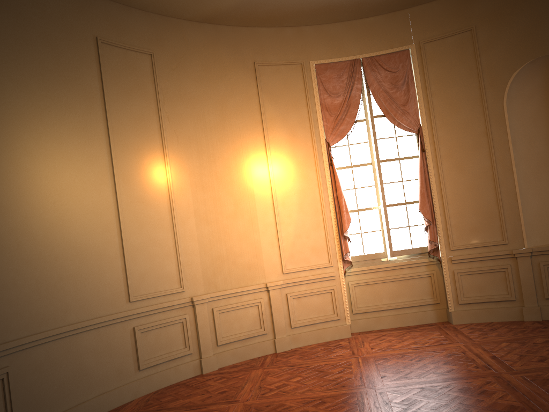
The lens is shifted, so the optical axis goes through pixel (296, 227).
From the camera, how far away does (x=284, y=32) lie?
6439mm

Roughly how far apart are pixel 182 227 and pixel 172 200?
33cm

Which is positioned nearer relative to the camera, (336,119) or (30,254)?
(30,254)

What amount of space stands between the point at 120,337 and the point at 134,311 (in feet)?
0.95

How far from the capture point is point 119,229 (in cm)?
495

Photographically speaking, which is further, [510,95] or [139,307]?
[510,95]

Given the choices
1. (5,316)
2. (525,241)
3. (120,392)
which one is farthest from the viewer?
(525,241)

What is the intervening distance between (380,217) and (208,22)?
3.41m

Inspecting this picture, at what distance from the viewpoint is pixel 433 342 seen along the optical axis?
544 centimetres

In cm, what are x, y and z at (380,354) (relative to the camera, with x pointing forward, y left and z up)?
(522, -92, -139)

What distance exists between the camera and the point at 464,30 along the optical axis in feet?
20.1

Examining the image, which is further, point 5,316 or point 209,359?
point 209,359

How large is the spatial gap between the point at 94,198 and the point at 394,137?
395 cm

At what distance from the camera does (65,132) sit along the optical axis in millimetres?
4557

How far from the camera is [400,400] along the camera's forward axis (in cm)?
374

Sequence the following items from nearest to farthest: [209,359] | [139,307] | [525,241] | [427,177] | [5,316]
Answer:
[5,316], [139,307], [209,359], [525,241], [427,177]

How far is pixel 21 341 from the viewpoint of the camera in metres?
3.75

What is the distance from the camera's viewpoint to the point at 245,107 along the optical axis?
6.19 meters

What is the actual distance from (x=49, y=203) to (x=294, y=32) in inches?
155

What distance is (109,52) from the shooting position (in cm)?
513

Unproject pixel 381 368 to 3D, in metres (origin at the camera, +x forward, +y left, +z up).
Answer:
(4.68, -0.84, -1.39)

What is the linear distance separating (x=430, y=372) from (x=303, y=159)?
3238 mm

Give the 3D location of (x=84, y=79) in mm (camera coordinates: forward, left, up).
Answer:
(4835, 2156, 1507)
